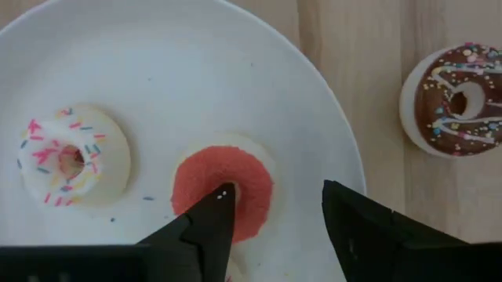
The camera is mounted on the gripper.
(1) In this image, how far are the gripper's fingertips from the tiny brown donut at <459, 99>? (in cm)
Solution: That's about 9.1 centimeters.
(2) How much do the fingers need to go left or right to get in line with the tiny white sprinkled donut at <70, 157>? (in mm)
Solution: Approximately 94 millimeters to the left.
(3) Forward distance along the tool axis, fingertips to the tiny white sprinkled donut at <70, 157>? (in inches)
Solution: 0.4 inches in the pointing direction.
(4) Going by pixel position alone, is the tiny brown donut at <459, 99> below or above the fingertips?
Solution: In the picture, the tiny brown donut at <459, 99> is above the fingertips.
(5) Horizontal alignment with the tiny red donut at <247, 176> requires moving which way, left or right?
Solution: Pretty sure it's left.
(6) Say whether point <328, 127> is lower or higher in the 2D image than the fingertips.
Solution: Point <328, 127> is higher in the 2D image.
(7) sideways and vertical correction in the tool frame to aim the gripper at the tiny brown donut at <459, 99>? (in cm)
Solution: Go 8.2 centimeters to the right and 3.6 centimeters up.
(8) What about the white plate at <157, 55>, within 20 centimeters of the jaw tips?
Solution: yep
